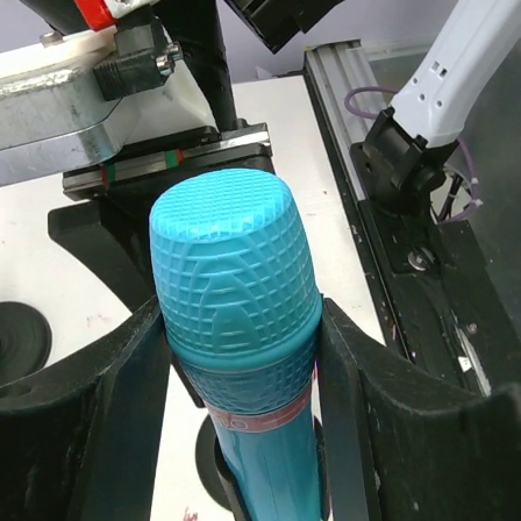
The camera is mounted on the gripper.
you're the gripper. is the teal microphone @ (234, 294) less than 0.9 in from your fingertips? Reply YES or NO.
NO
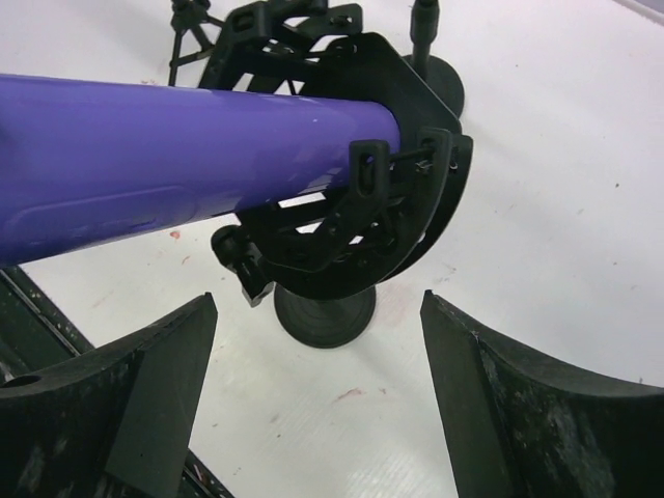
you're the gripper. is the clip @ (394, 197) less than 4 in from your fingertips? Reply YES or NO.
YES
